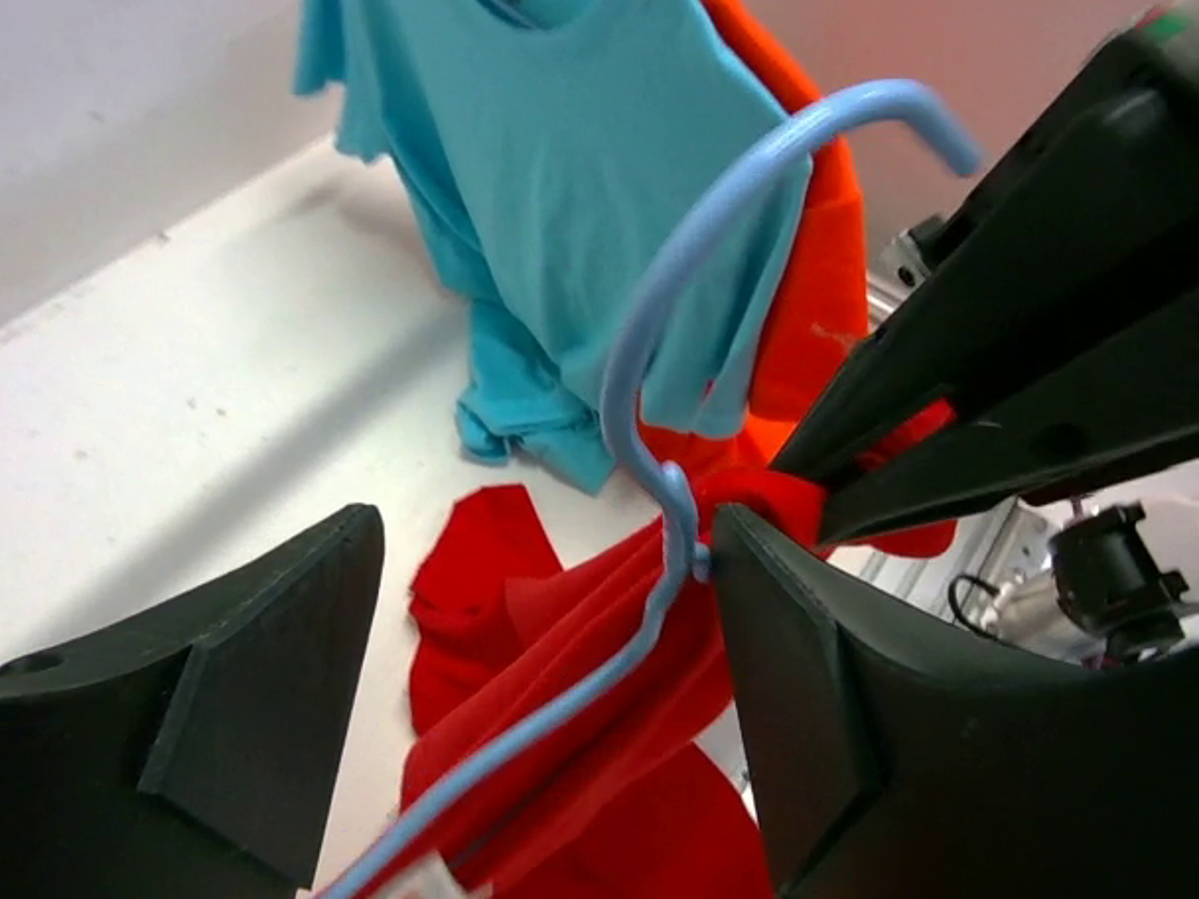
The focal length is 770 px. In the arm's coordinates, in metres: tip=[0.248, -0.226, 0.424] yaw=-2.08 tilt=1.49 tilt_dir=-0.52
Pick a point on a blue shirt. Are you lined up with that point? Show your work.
Blue shirt: pixel (553, 148)
Where the gripper would land if it went straight down: (501, 830)
Offset right in the picture ~ 0.010 m
Offset up in the picture ~ 0.372 m
Picture right, in the arm's axes = (cos(yaw), sin(yaw)) = (cos(-2.08), sin(-2.08)) = (-0.487, -0.873)
Picture up, in the arm's axes = (-sin(yaw), cos(yaw)) = (0.873, -0.487)
Move = offset right * picture right + offset up * picture up = 0.010 * (-0.487, -0.873) + 0.372 * (0.873, -0.487) = (0.320, -0.190) m
Target = tip + move = (0.248, -0.226) + (0.320, -0.190) = (0.568, -0.416) m
Distance to move = sqrt(0.320**2 + (-0.190)**2) = 0.372 m
Lined up (within 0.02 m)? 0.372 >= 0.02, so no
